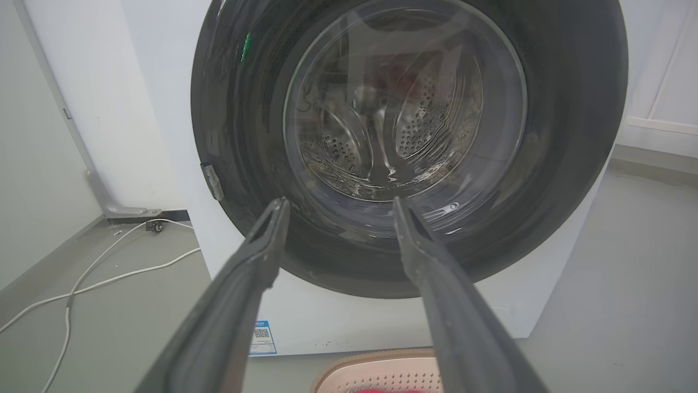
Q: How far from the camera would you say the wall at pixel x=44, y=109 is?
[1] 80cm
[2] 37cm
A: [1] 80cm
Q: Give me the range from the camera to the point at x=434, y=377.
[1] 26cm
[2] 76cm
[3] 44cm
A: [3] 44cm
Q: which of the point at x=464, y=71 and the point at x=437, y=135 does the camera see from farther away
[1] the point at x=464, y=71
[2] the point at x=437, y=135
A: [2] the point at x=437, y=135
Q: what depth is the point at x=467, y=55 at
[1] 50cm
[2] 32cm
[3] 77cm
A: [2] 32cm
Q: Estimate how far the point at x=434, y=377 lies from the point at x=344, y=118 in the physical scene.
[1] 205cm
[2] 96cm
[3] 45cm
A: [3] 45cm
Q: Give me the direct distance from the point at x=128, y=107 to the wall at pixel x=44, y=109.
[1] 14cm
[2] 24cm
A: [2] 24cm
